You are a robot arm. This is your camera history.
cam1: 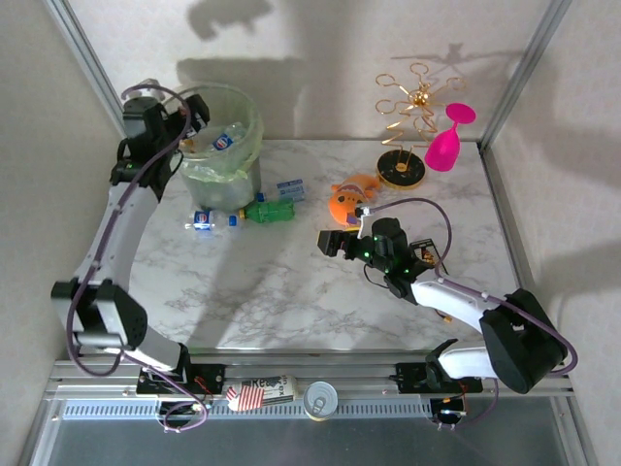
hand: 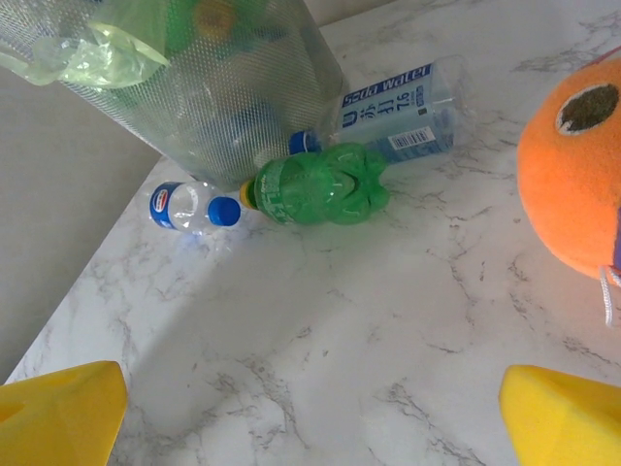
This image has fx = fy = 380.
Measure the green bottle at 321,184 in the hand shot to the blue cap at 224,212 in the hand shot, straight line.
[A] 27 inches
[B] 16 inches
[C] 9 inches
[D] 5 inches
D
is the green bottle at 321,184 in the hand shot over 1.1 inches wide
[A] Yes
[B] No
A
